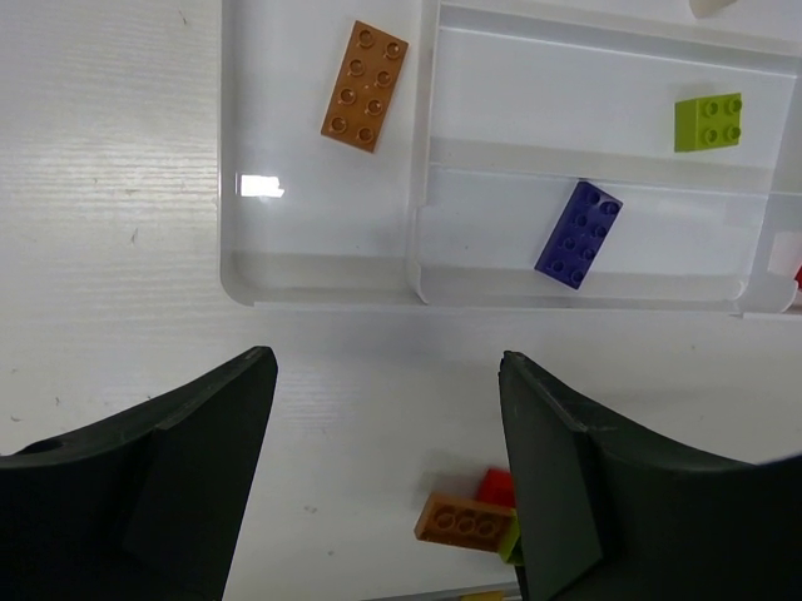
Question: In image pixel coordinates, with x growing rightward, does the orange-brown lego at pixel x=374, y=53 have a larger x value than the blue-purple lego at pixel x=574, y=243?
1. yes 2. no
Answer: 2

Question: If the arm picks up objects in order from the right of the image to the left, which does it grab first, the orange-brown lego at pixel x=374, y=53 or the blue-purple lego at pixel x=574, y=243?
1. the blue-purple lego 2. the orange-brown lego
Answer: 1

